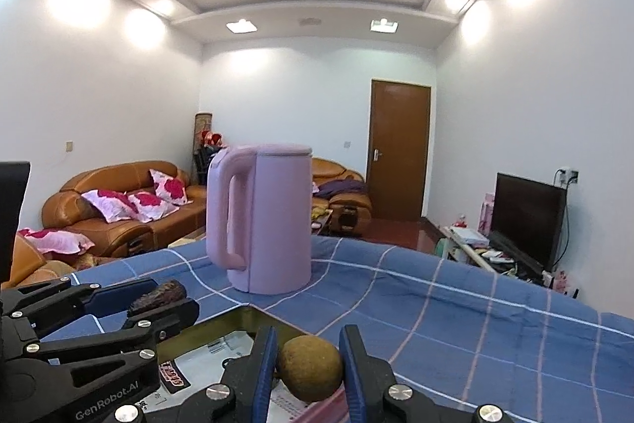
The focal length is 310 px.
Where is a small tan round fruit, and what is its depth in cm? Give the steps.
Position in the image: (308, 362)
Endpoints: (281, 378), (340, 357)
Apparent span = √((340 − 281)² + (378 − 357)²) = 63 px
Physical span ≈ 2.2 cm
Distance = focal length × physical span / apparent span = 310 × 2.2 / 63 = 10.8 cm
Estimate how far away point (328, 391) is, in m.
0.099
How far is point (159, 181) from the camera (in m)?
2.822
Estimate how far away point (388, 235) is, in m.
3.600
